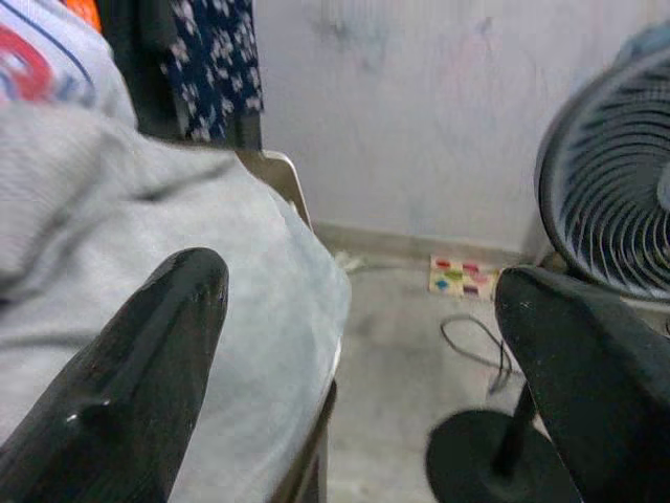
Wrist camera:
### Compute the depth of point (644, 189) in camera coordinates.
0.429 m

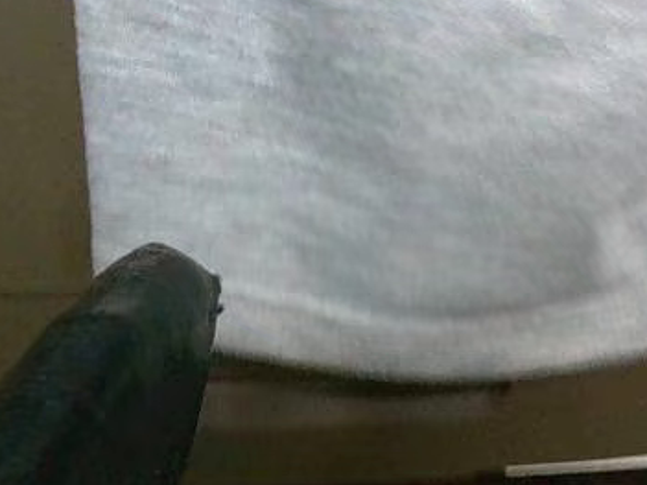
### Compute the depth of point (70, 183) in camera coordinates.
0.184 m

